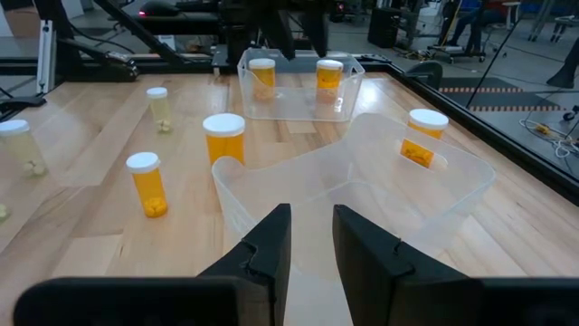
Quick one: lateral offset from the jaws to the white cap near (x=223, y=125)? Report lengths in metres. 0.078 left
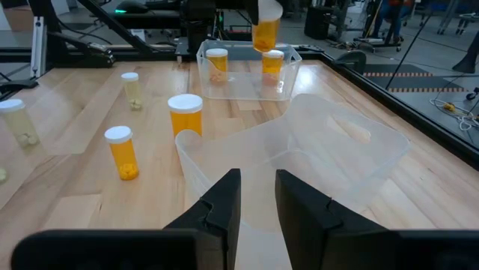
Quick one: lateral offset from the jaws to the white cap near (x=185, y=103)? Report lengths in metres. 0.078 left
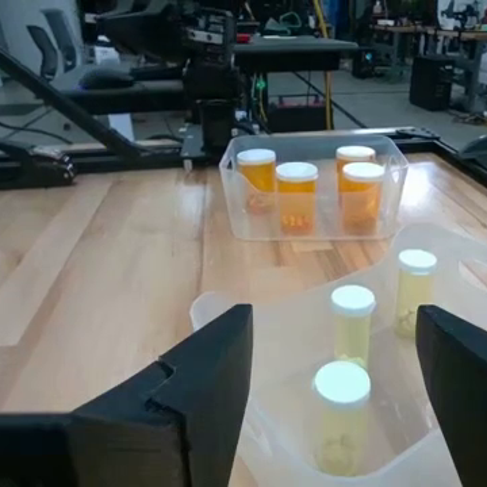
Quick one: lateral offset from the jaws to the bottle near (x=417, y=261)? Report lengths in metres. 0.076 right
